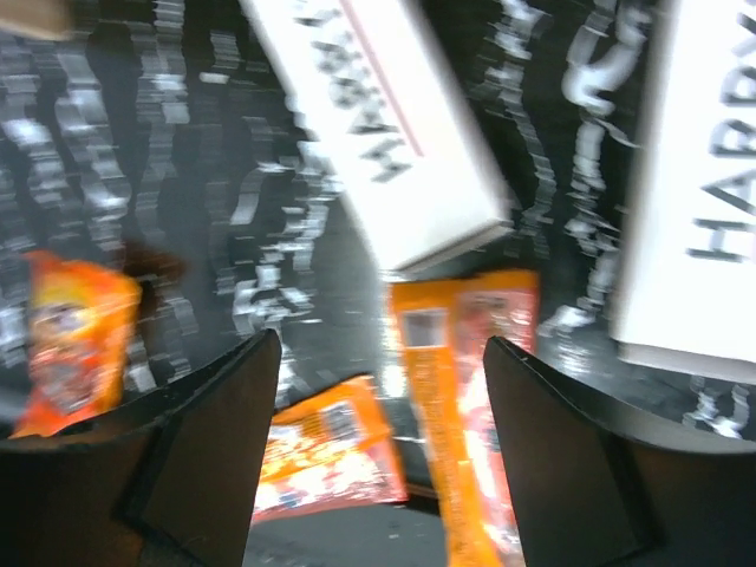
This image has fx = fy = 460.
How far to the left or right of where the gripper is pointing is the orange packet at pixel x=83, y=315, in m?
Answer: 0.18 to the left
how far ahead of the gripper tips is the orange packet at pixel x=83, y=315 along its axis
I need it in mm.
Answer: 86
